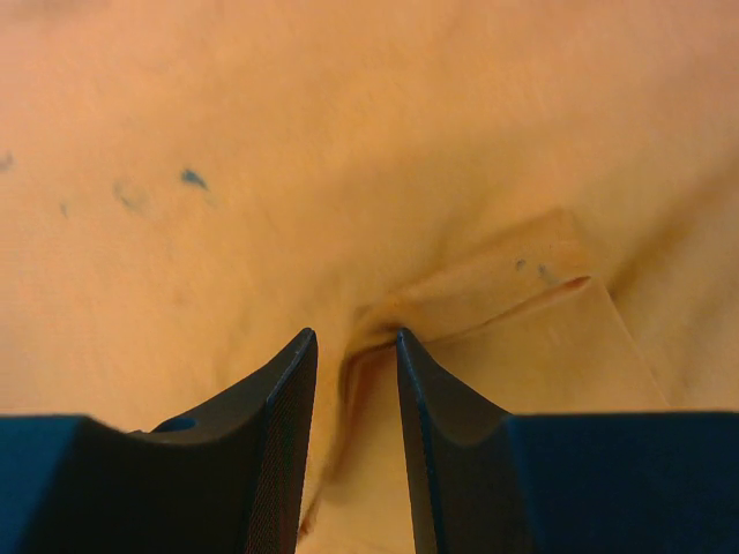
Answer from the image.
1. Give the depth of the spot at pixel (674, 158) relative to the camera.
Approx. 12.8 cm.
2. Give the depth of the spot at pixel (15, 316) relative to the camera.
Approx. 23.5 cm.
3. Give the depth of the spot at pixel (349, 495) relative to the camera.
Approx. 18.7 cm.
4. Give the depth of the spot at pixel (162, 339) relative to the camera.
Approx. 20.5 cm.
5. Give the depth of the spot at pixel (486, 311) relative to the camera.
Approx. 15.2 cm.
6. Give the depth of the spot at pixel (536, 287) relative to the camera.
Approx. 14.4 cm.
